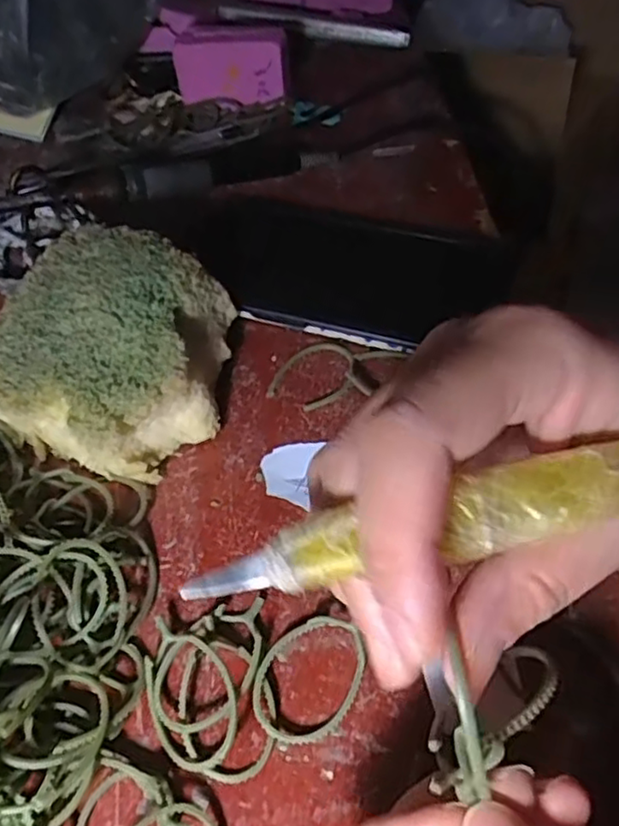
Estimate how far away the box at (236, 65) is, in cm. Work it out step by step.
Opposite edges: (173, 65), (286, 65)
Actual size ≈ 7.4 cm
Size in pixels = 286 - 173 = 113 px
Focal length ≈ 650 px
Depth = focal length * actual size / size in pixels = 650 * 7.4 / 113 = 42.6 cm
